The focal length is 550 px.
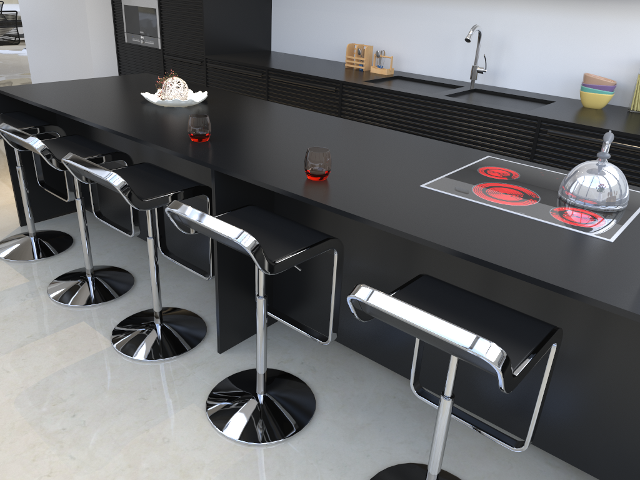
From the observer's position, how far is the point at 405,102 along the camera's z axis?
12.1ft

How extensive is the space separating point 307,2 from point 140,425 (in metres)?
4.10

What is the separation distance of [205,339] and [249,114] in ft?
3.81

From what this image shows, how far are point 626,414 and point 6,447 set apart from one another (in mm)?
2006

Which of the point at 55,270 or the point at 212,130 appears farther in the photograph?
the point at 55,270

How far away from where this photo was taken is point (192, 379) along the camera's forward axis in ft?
7.41

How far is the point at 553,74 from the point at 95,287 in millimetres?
3225

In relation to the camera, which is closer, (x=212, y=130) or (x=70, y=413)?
(x=70, y=413)

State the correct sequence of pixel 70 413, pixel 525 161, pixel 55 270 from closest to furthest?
pixel 70 413
pixel 525 161
pixel 55 270

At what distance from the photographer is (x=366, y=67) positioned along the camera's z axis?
4.47m

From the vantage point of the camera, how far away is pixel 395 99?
12.3 ft

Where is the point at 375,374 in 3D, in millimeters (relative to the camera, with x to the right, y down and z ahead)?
(236, 569, 2340)

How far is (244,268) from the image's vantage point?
7.76 ft

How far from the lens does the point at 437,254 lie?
1919 millimetres

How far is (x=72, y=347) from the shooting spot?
7.89ft

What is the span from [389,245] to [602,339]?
76 centimetres

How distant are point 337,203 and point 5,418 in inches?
56.7

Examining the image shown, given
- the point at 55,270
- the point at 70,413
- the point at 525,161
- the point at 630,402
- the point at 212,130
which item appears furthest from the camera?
the point at 55,270

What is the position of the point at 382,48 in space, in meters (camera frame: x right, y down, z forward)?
(0.52, -1.59, 4.60)

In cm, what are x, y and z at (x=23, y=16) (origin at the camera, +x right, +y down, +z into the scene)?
(-333, -251, 622)

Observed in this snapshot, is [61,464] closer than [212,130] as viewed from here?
Yes

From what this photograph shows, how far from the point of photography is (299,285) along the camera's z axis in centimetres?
244

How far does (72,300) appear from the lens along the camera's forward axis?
271 centimetres
